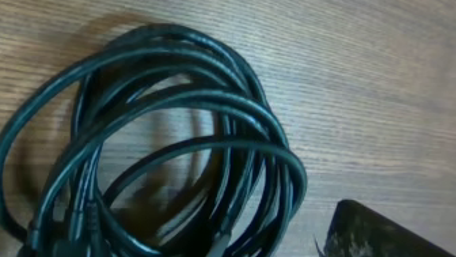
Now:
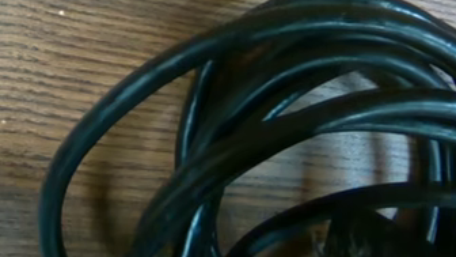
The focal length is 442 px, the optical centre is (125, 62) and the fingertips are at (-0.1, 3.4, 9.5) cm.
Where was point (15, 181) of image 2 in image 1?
out of view
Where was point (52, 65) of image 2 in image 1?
out of view
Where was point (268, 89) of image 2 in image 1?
[126, 86]
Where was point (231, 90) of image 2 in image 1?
[104, 88]
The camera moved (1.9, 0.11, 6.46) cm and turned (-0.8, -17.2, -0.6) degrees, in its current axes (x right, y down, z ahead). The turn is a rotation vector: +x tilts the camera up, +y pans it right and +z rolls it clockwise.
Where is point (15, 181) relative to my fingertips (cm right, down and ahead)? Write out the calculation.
In image 1: out of view, so can't triangulate
Estimated depth ≈ 12.2 cm
Right of the camera = (x - centre x) × depth / focal length = (15 - 125) × 12.2 / 442 = -3.0 cm
Down from the camera = (y - centre y) × depth / focal length = (181 - 62) × 12.2 / 442 = 3.3 cm
Offset = (right, down, depth) - fingertips = (-3.0, 3.3, 12.2) - (-0.1, 3.4, 9.5) = (-2.9, -0.1, 2.7) cm
Would the fingertips close on that exact spot? no
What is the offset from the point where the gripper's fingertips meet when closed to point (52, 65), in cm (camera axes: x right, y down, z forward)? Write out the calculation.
In image 1: out of view, so can't triangulate
Estimated depth ≈ 11.9 cm
Right of the camera = (x - centre x) × depth / focal length = (52 - 125) × 11.9 / 442 = -2.0 cm
Down from the camera = (y - centre y) × depth / focal length = (65 - 62) × 11.9 / 442 = 0.1 cm
Offset = (right, down, depth) - fingertips = (-2.0, 0.1, 11.9) - (-0.1, 3.4, 9.5) = (-1.9, -3.3, 2.4) cm
Would the fingertips close on that exact spot? no
